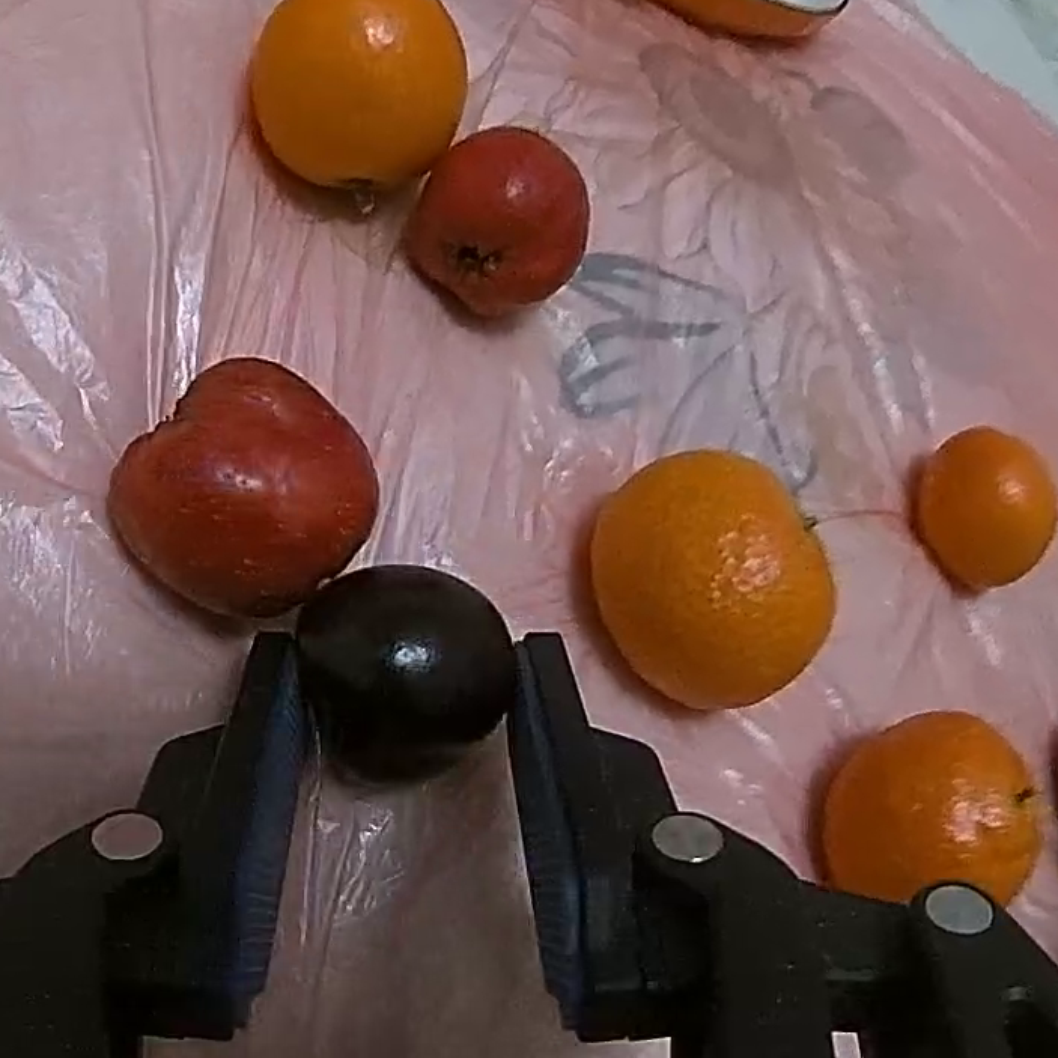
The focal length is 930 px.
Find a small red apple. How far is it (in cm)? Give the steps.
Location: (497, 218)
Edge pixels: (434, 289), (567, 155)
Span in pixels = √((567 − 434)² + (289 − 155)²) = 189 px
Real span ≈ 3.4 cm
Depth = focal length × real span ÷ span in pixels = 930 × 3.4 ÷ 189 = 16.7 cm
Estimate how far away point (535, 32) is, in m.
0.21
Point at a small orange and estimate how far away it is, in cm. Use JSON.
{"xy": [986, 504], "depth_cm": 18.0}
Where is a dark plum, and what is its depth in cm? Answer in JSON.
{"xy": [407, 667], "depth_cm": 10.7}
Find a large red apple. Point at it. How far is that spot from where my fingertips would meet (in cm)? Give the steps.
Where the fingertips would meet: at (397, 664), depth ≈ 13.1 cm
Large red apple: at (241, 486), depth ≈ 11.0 cm
Ahead = object depth − fingertip depth = 11.0 − 13.1 = -2.1 cm
Right of the fingertips ≈ -1.9 cm
Down from the fingertips ≈ -2.7 cm
Straight-line distance = √(ahead² + right² + down²) = √((-2.1)² + (-1.9)² + (-2.7)²) = 3.9 cm
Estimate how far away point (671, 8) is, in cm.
25.4
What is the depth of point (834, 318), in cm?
20.9
